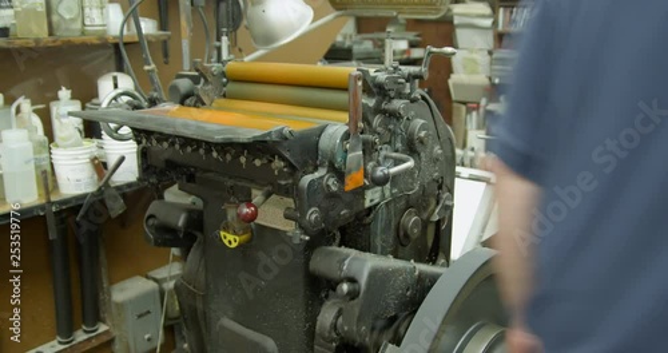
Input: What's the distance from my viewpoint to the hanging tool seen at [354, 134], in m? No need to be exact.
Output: 2.3 meters
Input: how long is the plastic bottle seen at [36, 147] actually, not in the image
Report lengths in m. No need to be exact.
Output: 0.3 meters
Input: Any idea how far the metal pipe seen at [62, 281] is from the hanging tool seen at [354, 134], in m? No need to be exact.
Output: 1.2 meters
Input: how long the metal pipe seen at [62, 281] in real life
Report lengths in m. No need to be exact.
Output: 0.4 meters
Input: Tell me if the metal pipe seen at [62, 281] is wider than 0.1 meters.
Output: no
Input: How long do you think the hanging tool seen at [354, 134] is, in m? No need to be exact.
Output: 0.3 meters
